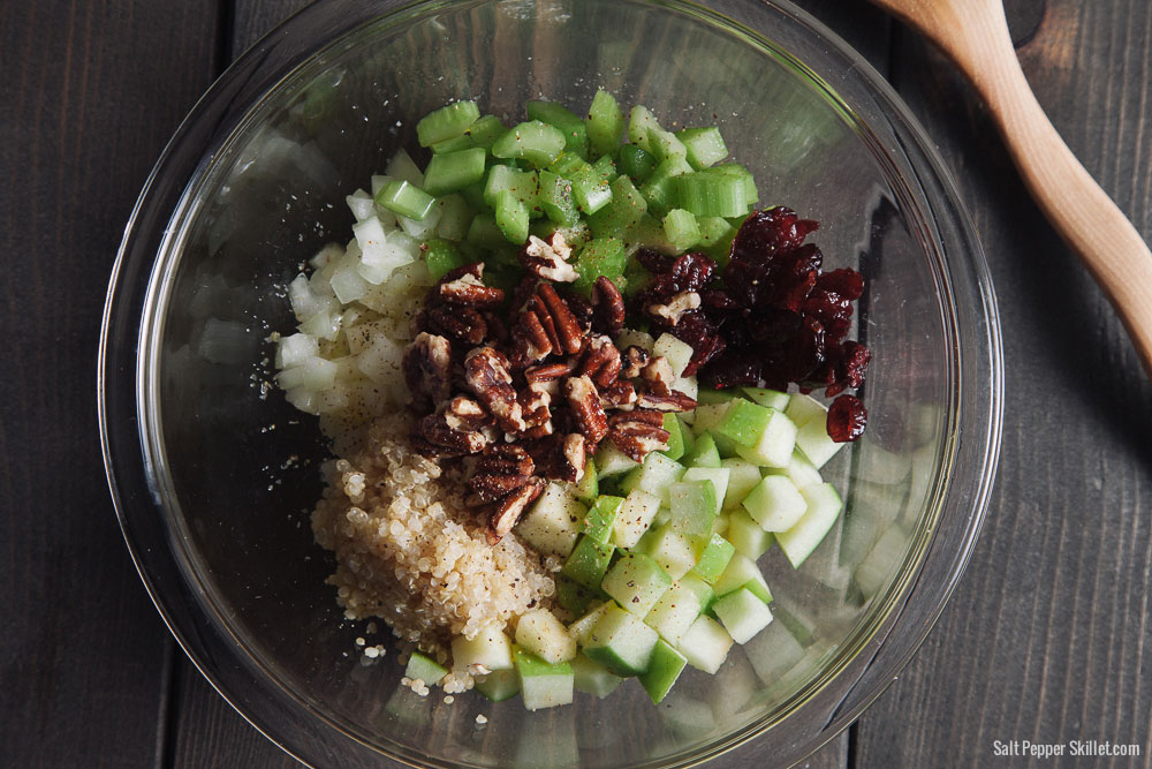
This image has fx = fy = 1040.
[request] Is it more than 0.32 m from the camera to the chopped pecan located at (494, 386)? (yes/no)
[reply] no
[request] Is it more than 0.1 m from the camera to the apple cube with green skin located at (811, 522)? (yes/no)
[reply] yes
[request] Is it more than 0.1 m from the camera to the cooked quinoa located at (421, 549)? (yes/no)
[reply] yes
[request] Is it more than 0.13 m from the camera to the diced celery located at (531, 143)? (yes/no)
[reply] yes
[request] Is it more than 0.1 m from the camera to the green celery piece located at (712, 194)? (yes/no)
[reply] yes
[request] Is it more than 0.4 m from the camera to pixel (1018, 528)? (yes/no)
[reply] no
